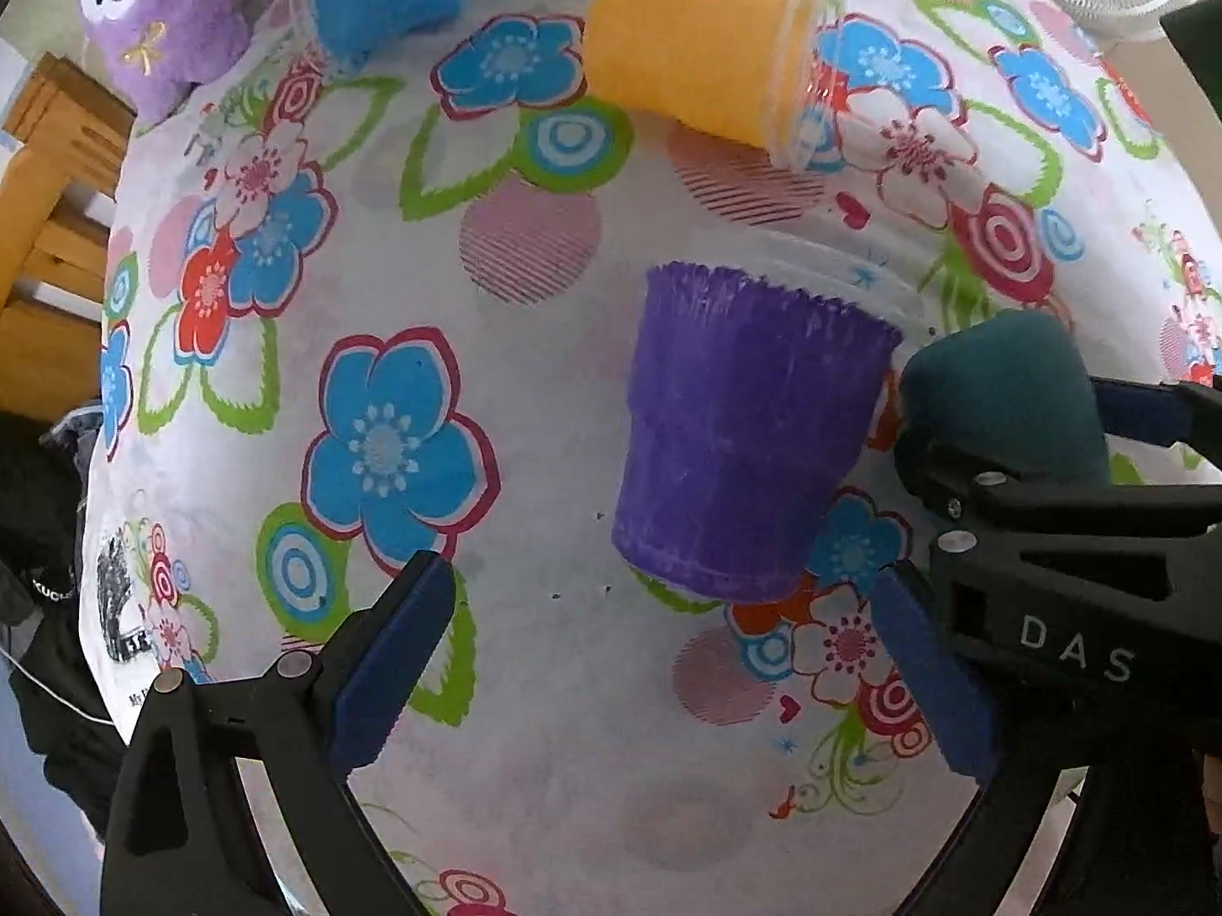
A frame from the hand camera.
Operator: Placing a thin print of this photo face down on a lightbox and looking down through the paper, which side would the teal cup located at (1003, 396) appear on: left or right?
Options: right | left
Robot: left
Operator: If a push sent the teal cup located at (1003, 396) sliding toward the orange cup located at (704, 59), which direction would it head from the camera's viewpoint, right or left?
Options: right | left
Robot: left
